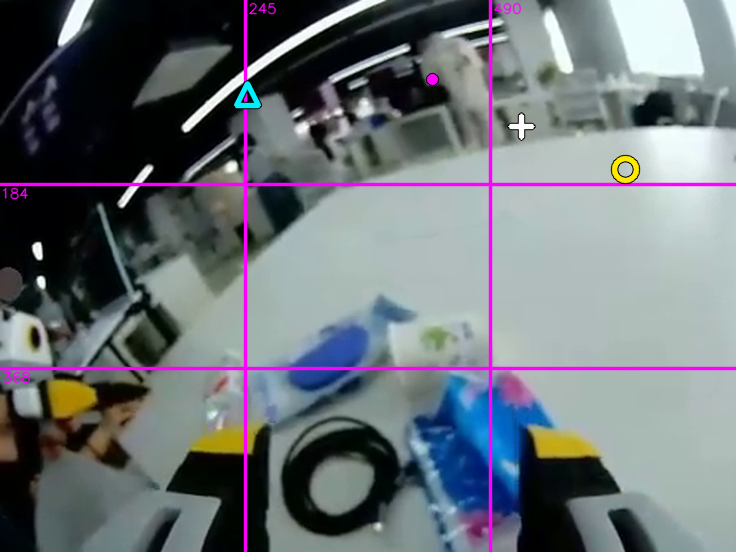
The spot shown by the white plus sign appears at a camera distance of 2.55 m.
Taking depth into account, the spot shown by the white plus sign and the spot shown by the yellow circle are 2.57 m apart.
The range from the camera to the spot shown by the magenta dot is 2.23 m.
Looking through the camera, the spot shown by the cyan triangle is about 4.35 m away.
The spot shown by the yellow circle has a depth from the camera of 0.48 m.
